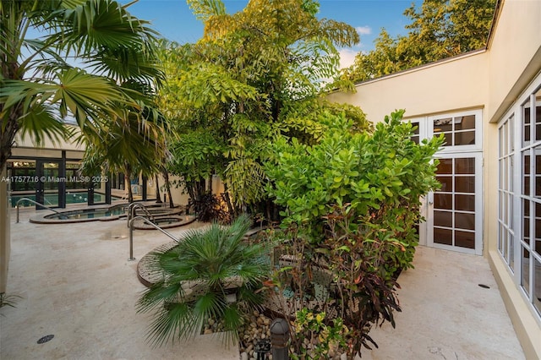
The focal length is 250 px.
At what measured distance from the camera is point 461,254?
5.21 m

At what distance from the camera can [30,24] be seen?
2.45 m

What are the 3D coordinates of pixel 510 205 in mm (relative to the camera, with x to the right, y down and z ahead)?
(3501, 375, 3574)

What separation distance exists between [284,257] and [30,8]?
347 cm

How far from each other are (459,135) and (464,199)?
142 centimetres

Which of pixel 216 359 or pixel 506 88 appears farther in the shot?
pixel 506 88

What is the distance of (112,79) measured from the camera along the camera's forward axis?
300cm

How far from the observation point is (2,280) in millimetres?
3516

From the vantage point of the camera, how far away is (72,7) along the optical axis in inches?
93.9

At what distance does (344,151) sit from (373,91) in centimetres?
537

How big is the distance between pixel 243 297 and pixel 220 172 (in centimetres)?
410

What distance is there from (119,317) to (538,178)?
16.2 ft

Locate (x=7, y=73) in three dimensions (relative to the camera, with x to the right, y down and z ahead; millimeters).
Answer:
(-2421, -976, 2258)

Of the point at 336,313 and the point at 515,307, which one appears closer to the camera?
the point at 336,313

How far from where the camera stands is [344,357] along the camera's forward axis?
91.0 inches

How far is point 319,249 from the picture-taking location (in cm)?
202

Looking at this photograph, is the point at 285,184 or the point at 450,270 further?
the point at 450,270

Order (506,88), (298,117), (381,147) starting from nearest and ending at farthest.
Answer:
(381,147), (506,88), (298,117)

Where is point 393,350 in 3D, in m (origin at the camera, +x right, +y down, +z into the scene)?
(1.21, 1.67, 2.41)

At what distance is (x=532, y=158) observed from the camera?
2.68 m

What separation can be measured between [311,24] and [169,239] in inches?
257

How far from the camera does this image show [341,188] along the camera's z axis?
6.44 feet

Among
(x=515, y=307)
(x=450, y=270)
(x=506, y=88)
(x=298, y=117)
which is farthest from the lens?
(x=298, y=117)
